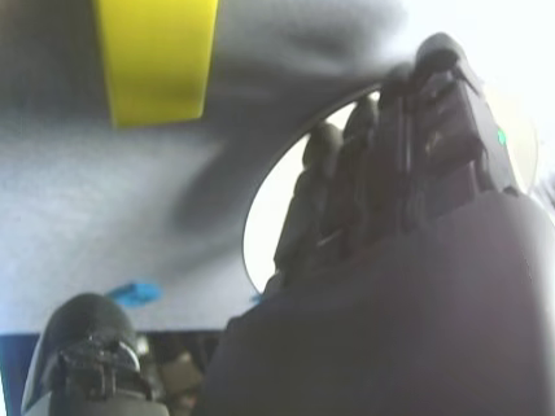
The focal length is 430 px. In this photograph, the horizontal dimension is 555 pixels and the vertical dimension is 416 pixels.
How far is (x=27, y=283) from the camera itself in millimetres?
265

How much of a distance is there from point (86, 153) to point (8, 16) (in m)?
0.068

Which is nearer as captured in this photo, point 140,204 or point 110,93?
point 110,93

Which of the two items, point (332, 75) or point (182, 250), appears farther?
point (182, 250)

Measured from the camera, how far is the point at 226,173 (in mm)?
228

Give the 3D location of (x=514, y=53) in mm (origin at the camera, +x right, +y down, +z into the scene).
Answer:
(129, -84, 225)

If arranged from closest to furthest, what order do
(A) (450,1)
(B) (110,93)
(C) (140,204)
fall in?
(B) (110,93), (A) (450,1), (C) (140,204)

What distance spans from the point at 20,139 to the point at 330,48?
0.117 meters

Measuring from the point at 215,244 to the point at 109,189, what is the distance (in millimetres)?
133

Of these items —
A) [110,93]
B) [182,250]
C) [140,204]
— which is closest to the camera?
[110,93]

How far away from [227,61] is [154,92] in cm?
3.2

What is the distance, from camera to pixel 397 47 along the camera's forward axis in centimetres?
18.1

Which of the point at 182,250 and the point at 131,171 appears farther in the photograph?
the point at 182,250

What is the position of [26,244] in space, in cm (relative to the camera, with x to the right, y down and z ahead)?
(-12.6, 1.8, 22.1)

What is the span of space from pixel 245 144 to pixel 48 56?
0.097 m

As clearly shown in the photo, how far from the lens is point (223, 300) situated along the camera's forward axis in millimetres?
504

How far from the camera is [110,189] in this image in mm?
202

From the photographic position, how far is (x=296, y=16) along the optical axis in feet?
0.474

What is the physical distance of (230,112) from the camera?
179 millimetres

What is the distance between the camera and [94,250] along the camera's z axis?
0.845ft

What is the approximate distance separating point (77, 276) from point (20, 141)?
0.502ft

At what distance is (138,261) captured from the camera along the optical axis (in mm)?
298

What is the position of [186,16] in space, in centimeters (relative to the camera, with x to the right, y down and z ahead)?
(-2.4, -5.0, 11.1)
